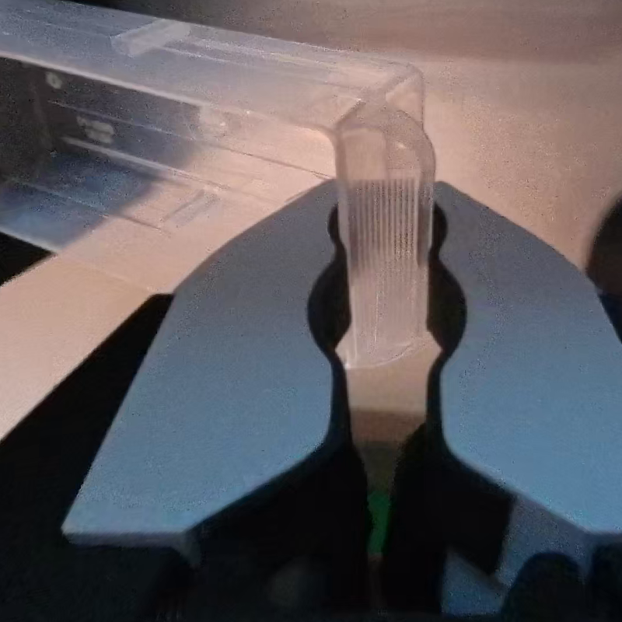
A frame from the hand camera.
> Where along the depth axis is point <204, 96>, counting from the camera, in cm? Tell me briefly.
In camera coordinates, point <204, 96> has a depth of 12.0 cm.
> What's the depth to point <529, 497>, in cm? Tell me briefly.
The distance between the lens and point <529, 497> is 6.6 cm.
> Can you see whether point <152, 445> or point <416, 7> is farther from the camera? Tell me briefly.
Comparing point <152, 445> with point <416, 7>, the object at greater depth is point <416, 7>.
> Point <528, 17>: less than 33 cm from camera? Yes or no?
yes
